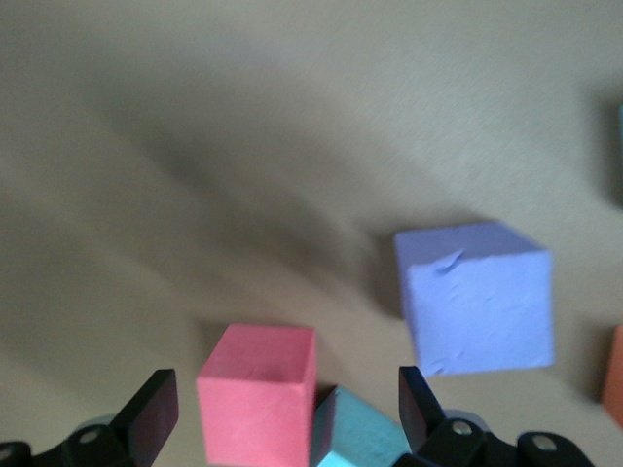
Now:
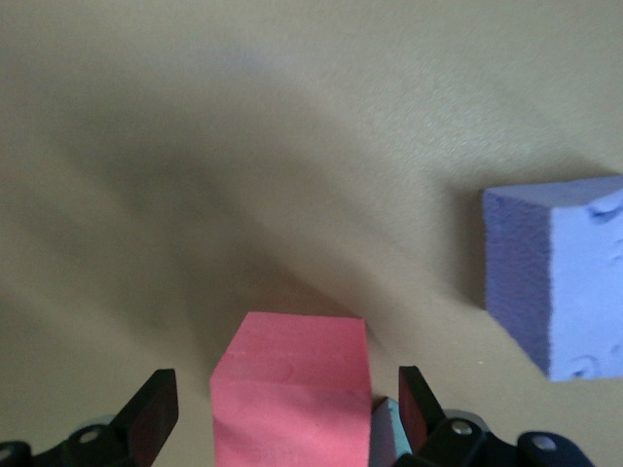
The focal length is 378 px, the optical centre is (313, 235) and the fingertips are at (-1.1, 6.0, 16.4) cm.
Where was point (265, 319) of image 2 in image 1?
[240, 331]
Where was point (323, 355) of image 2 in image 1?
[276, 358]
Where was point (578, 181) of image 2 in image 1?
[461, 227]
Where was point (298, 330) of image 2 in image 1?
[263, 339]
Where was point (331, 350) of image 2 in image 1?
[282, 354]
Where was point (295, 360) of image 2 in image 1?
[255, 363]
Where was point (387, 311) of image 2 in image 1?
[332, 321]
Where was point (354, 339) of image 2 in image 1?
[304, 345]
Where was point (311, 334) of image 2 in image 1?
[273, 342]
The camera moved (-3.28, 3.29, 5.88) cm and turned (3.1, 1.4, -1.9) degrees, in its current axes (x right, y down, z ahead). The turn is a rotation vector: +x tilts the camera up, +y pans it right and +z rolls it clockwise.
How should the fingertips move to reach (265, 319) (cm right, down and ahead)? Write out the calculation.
Same point in image 1: (240, 331)
Lens distortion: small
With the camera's turn undone = (240, 331) rotated by (-3.1, -1.4, 1.9) degrees = (226, 351)
Parallax in x = 226 - 265 = -39 px
Pixels from centre = 226 - 313 = -87 px
Depth = (focal length · move right - pixels from centre · move ahead) / parallax = (378 · (-3.28) - (-87) · 5.88) / (-39) = (-1239.84 - (-511.56)) / (-39) = -728.28 / (-39) = 18.7 cm
Right of the camera = (x - centre x) · depth / focal length = (265 - 313) · 18.7 / 378 = -2.4 cm
Down from the camera = (y - centre y) · depth / focal length = (319 - 235) · 18.7 / 378 = 4.2 cm
Offset = (right, down, depth) - fingertips = (-2.4, 4.2, 18.7) - (-1.1, 6.0, 16.4) = (-1.3, -1.8, 2.3) cm
Would the fingertips close on that exact spot? no
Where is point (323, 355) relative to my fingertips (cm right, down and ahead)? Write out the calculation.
Same point in image 1: (276, 358)
Lens distortion: small
With the camera's turn undone = (276, 358) rotated by (-3.1, -1.4, 1.9) degrees = (261, 380)
Parallax in x = 261 - 323 = -62 px
Pixels from centre = 261 - 313 = -52 px
Depth = (focal length · move right - pixels from centre · move ahead) / parallax = (378 · (-3.28) - (-52) · 5.88) / (-62) = (-1239.84 - (-305.76)) / (-62) = -934.08 / (-62) = 15.1 cm
Right of the camera = (x - centre x) · depth / focal length = (323 - 313) · 15.1 / 378 = 0.4 cm
Down from the camera = (y - centre y) · depth / focal length = (355 - 235) · 15.1 / 378 = 4.8 cm
Offset = (right, down, depth) - fingertips = (0.4, 4.8, 15.1) - (-1.1, 6.0, 16.4) = (1.5, -1.2, -1.3) cm
Would the fingertips close on that exact spot? maybe
